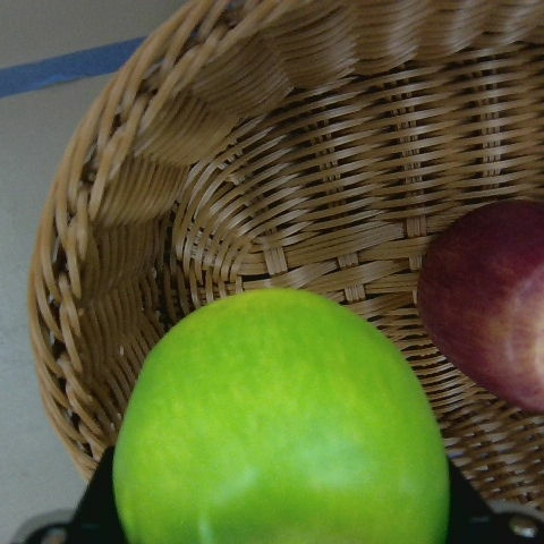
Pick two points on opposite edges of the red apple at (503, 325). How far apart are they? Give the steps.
True size: about 8.0 cm
Opposite edges: (503, 201), (503, 398)
Apparent size = 398 - 201 = 197 px
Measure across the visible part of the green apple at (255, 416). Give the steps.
True size: about 7.9 cm
Opposite edges: (125, 416), (433, 416)
Apparent size = 433 - 125 = 308 px
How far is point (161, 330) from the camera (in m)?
0.237
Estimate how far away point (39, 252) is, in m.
0.161
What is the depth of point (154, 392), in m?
0.125
